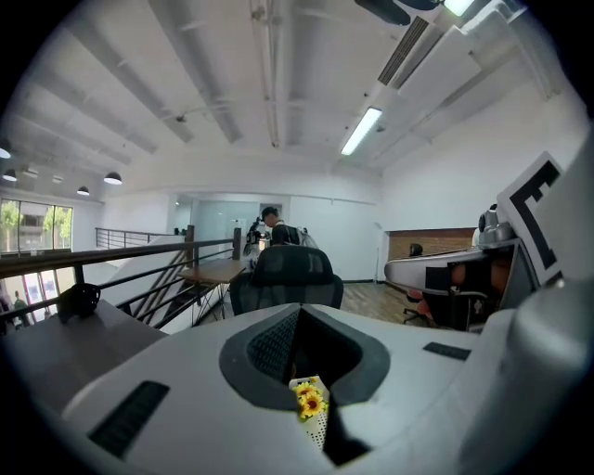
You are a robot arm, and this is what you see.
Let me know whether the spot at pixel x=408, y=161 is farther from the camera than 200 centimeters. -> Yes.
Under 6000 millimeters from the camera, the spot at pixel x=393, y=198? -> Yes.
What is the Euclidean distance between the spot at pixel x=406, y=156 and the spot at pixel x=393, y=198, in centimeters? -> 103.8 centimeters.
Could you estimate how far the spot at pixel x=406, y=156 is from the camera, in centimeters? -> 240.8 centimeters.
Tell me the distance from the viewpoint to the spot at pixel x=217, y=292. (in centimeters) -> 230.9 centimeters.
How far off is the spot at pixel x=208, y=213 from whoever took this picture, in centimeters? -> 447.8 centimeters.
